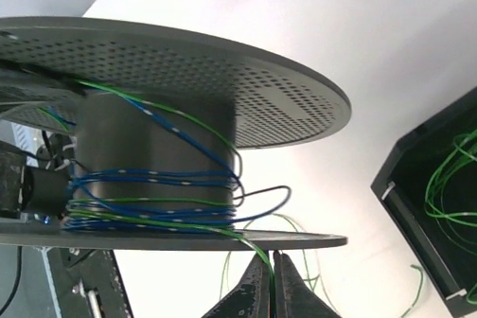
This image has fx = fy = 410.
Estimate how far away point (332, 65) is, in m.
0.397
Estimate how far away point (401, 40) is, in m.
0.366
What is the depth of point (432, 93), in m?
0.348
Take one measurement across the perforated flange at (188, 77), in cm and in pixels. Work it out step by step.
True span ~ 15.2 cm
Endpoints: (9, 18), (339, 127)
Span in the image = sqrt((339 - 9)**2 + (127 - 18)**2) = 348 px
